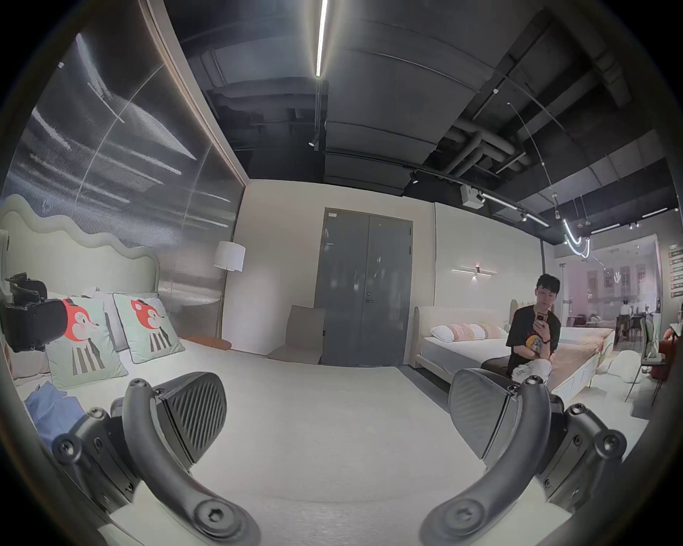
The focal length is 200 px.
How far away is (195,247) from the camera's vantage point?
6.147 feet

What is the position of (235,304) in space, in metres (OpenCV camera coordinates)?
(-1.554, 0.439, 2.682)

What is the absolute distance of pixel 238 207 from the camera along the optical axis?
2845 millimetres

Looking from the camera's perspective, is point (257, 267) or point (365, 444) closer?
point (365, 444)

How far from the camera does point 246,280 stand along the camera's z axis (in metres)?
2.75

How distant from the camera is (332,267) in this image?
2930mm

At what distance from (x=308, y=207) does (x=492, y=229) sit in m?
3.61

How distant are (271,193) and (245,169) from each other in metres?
0.78

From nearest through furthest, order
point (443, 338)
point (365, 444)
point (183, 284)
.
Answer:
point (365, 444) < point (183, 284) < point (443, 338)

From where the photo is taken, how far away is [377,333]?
2.89 meters

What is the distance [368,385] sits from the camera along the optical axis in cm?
97.8

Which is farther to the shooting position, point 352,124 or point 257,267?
point 257,267

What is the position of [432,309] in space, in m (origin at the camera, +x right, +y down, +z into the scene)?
(1.391, 0.534, 2.860)

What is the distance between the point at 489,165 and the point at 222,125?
5171 millimetres

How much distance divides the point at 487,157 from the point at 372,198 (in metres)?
2.54

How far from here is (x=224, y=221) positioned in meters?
2.51

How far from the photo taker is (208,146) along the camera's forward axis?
5.496 ft

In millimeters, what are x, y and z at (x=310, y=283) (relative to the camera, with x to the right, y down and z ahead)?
(-450, 139, 2858)

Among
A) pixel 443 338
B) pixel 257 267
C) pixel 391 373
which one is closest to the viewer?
pixel 391 373

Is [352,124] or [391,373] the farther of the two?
[352,124]

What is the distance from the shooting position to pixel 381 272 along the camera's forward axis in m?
3.00

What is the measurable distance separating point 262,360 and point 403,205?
10.003ft

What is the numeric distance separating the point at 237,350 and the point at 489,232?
16.211 ft
